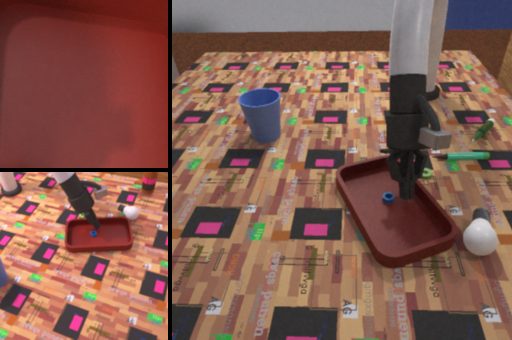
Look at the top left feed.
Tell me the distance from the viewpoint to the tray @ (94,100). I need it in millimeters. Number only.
139

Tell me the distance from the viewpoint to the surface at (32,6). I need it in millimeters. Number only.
140

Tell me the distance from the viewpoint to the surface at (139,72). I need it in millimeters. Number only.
156

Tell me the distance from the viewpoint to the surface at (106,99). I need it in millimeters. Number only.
142

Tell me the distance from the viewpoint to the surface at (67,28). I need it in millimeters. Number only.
145

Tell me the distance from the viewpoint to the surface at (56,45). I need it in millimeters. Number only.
139

